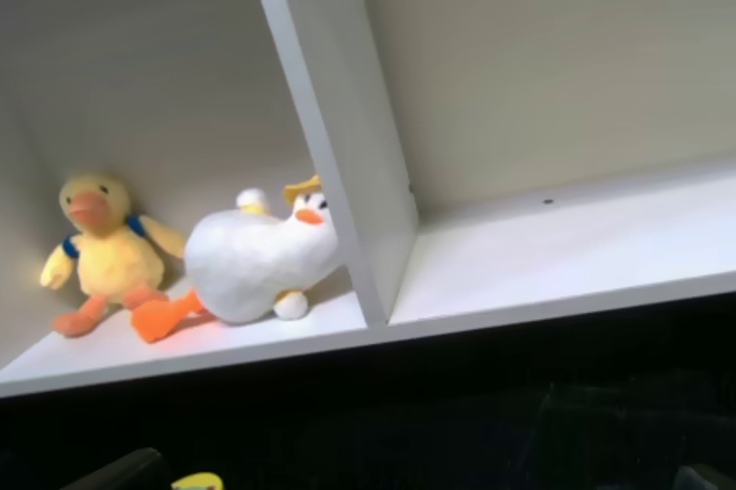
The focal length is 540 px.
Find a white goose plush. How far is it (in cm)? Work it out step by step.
Location: (259, 256)
Edges: (222, 212), (242, 322)
Apparent size = √((242 − 222)² + (322 − 212)²) = 112 px
Physical size ≈ 7.4 cm
Depth = focal length × physical size ÷ apparent size = 540 × 7.4 ÷ 112 = 35.7 cm
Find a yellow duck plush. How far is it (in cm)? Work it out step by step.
Location: (110, 254)
Edges: (98, 323), (127, 195)
Apparent size = √((127 − 98)² + (323 − 195)²) = 131 px
Physical size ≈ 10.9 cm
Depth = focal length × physical size ÷ apparent size = 540 × 10.9 ÷ 131 = 44.9 cm
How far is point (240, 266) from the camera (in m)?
0.34
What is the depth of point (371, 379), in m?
0.43
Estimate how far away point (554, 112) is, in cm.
44.3
